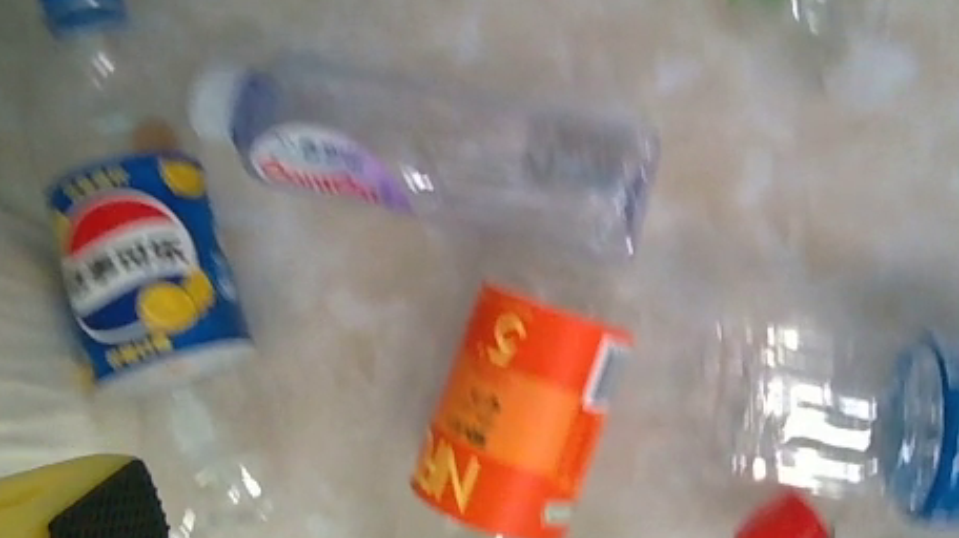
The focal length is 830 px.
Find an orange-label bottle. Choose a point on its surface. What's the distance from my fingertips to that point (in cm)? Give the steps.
Where the fingertips would meet: at (563, 504), depth ≈ 9.4 cm
Orange-label bottle: at (520, 415), depth ≈ 26.9 cm
Ahead = object depth − fingertip depth = 26.9 − 9.4 = 17.5 cm
Right of the fingertips ≈ -1.2 cm
Down from the fingertips ≈ 3.5 cm
Straight-line distance = √(ahead² + right² + down²) = √(17.5² + (-1.2)² + 3.5²) = 17.9 cm
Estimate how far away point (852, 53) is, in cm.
31.2
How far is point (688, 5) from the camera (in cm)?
36.3
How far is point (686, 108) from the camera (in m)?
0.35
